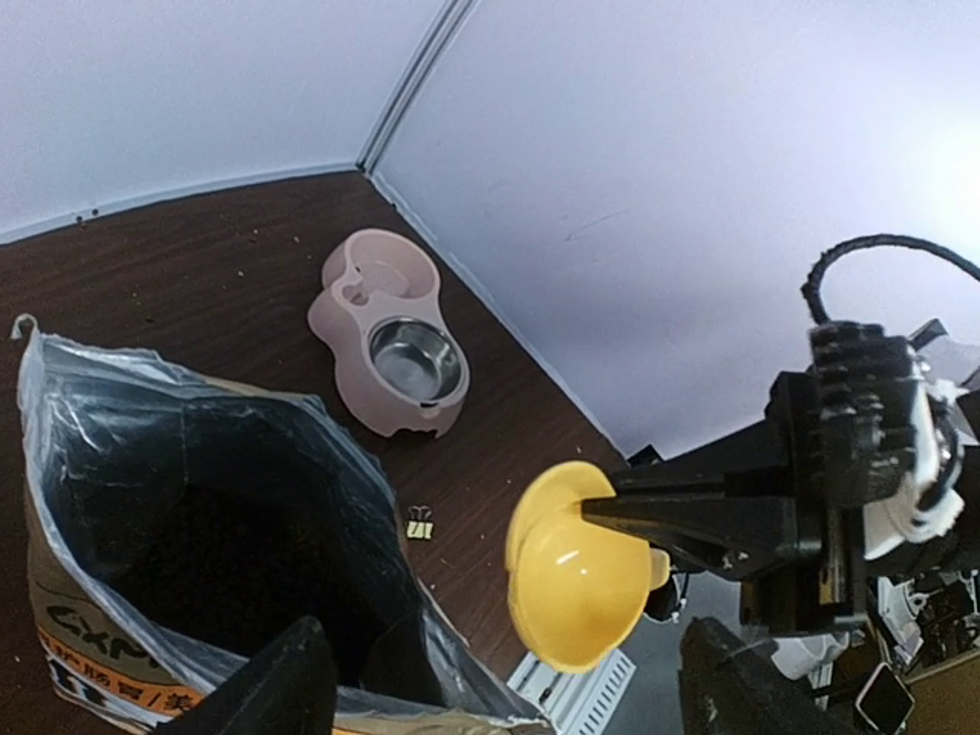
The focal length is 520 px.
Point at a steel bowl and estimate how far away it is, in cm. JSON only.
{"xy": [391, 351], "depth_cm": 60.0}
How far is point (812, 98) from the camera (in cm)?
49.4
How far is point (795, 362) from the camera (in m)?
0.64
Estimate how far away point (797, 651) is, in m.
0.63
